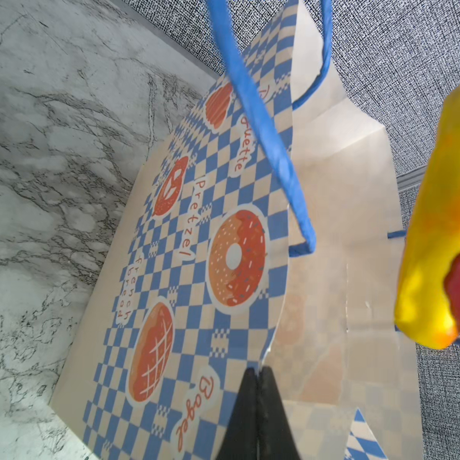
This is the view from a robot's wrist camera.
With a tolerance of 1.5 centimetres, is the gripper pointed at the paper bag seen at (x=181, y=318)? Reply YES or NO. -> NO.
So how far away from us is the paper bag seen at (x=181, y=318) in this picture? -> 13.1 centimetres.
